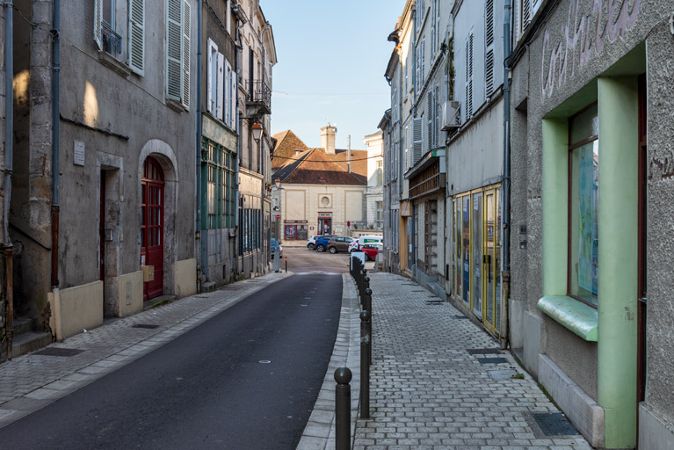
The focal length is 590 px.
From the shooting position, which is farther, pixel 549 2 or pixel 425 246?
pixel 425 246

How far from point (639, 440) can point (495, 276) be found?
473 centimetres

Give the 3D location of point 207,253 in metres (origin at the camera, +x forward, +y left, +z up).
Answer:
(16.69, 3.67, -0.81)

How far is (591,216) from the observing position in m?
5.39

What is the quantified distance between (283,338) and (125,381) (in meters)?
2.98

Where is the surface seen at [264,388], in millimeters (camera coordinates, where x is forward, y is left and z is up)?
(6285, 770, -1742)

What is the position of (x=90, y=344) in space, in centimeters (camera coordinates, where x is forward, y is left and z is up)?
(838, 352, -171)

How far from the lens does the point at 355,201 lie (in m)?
58.7

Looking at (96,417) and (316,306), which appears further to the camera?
(316,306)

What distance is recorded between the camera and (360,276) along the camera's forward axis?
14.1m

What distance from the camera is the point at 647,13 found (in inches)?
147

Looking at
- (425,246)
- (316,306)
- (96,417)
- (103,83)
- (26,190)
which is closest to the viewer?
(96,417)

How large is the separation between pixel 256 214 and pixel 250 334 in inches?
666

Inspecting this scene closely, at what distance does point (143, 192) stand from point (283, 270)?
67.1 ft

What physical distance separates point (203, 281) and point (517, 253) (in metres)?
10.4

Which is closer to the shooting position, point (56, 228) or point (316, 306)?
point (56, 228)

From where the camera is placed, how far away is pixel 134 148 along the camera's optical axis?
11484 millimetres

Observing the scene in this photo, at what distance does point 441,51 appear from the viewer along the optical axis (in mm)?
13945

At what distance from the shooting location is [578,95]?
5.16m

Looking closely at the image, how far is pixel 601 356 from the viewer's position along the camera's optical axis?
14.4 ft

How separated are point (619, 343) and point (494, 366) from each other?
9.64 feet

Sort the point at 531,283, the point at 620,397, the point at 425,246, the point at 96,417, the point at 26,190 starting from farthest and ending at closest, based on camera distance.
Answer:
the point at 425,246 > the point at 26,190 > the point at 531,283 > the point at 96,417 > the point at 620,397

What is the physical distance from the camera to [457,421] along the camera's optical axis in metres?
5.09
